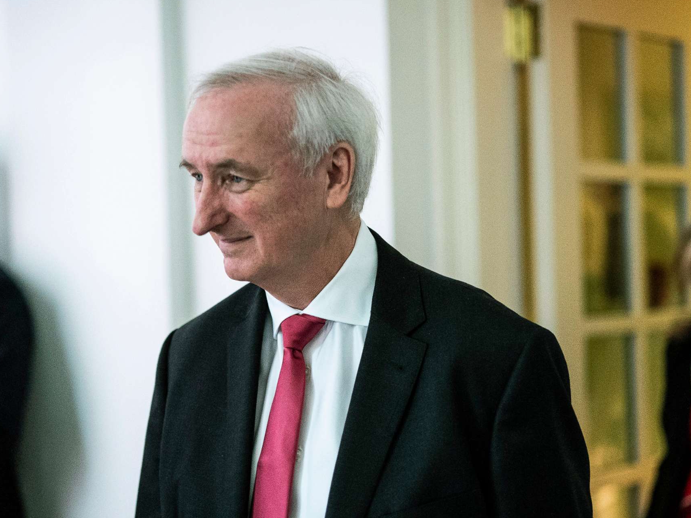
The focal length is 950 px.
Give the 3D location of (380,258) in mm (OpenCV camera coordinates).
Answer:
(52, -1, 1407)

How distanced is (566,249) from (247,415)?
1.20 metres

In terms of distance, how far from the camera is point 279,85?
129 cm

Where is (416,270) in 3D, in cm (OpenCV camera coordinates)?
(11, 2, 141)

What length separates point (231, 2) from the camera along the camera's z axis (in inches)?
89.4

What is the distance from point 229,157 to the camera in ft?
4.17

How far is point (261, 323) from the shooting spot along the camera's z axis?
1.45 m

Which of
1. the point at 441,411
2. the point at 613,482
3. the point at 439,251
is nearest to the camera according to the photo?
the point at 441,411

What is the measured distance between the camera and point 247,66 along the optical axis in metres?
1.31

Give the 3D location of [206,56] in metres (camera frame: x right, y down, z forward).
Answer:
(-0.33, -0.49, 2.30)

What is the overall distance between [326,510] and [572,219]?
1322 mm

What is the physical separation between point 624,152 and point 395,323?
4.89 feet

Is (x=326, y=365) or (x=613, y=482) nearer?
(x=326, y=365)

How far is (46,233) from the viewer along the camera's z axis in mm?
2464

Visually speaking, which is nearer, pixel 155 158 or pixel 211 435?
pixel 211 435

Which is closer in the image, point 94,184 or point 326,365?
point 326,365

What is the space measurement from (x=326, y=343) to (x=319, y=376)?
49 millimetres

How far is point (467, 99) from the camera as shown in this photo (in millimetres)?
2153

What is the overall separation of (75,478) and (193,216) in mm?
755

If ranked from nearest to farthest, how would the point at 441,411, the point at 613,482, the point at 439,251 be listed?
the point at 441,411 → the point at 439,251 → the point at 613,482

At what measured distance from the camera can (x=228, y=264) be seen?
1.32m

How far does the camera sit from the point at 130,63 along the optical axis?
7.61 ft

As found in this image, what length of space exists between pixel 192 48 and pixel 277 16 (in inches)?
10.1
